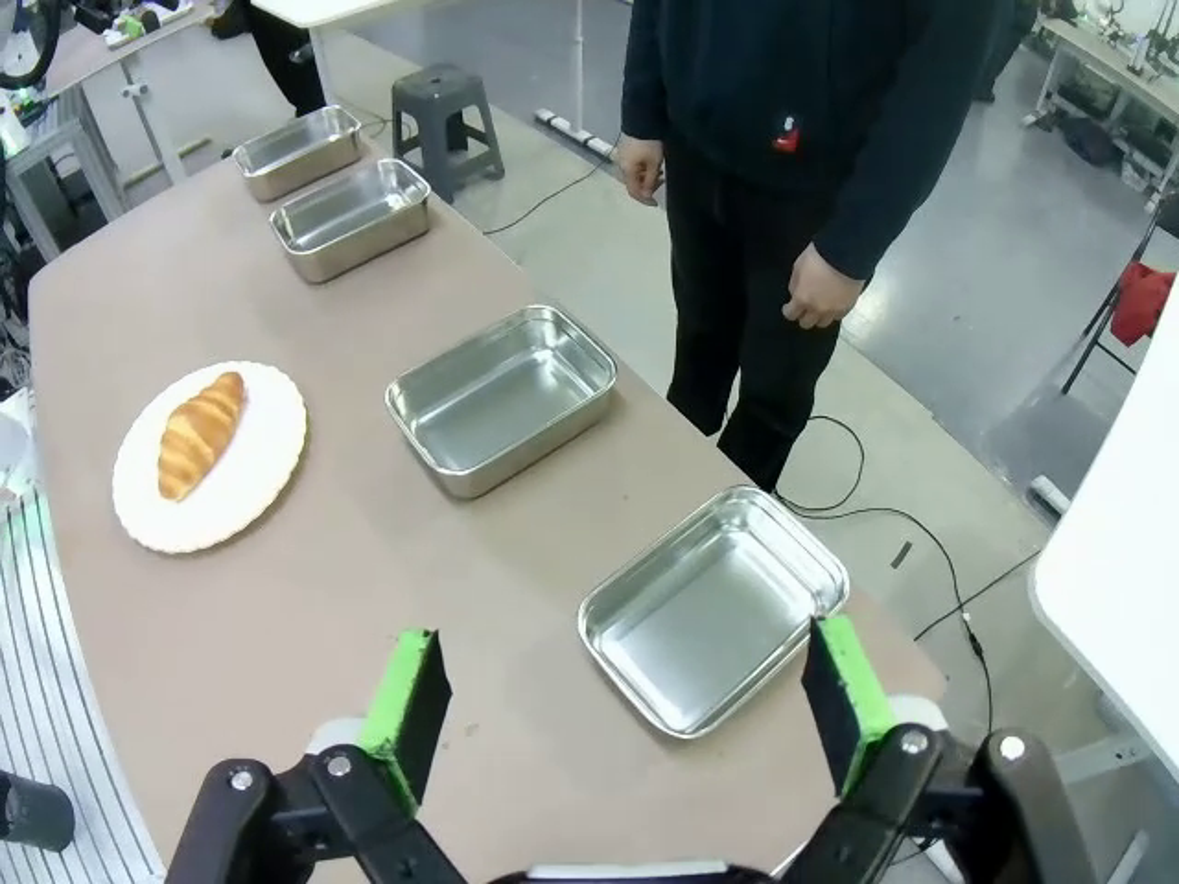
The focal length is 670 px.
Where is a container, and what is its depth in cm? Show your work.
Location: (525, 385)
Edge pixels: (417, 450), (594, 341)
Size in pixels = sqrt((594 - 417)^2 + (450 - 341)^2) = 208 px
Real size: about 18.9 cm
Depth = focal length * real size / size in pixels = 670 * 18.9 / 208 = 60.9 cm
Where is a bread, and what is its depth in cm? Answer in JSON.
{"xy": [198, 431], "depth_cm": 55.3}
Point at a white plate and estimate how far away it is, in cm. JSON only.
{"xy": [244, 483], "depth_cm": 56.1}
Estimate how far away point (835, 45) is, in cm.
53.2
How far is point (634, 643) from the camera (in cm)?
49.2
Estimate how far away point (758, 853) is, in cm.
40.0
